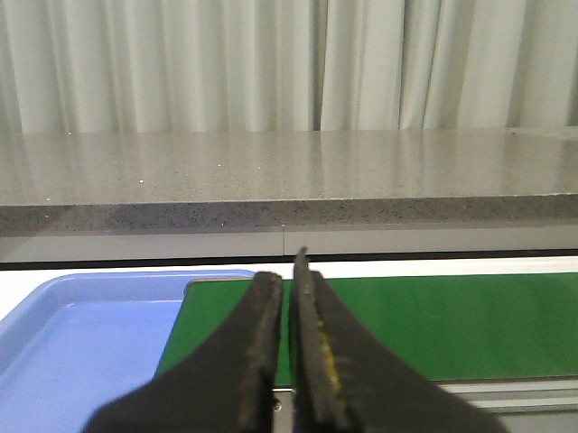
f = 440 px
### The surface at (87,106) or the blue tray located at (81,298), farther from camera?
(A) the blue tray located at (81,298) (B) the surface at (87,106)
B

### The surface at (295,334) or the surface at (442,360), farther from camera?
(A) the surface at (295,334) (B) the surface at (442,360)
B

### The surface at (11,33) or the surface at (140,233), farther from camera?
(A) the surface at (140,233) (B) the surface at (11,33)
B

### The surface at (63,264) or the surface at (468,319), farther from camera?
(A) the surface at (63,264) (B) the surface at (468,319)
A

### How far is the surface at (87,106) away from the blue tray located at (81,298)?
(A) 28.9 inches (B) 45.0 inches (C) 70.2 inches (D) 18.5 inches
A

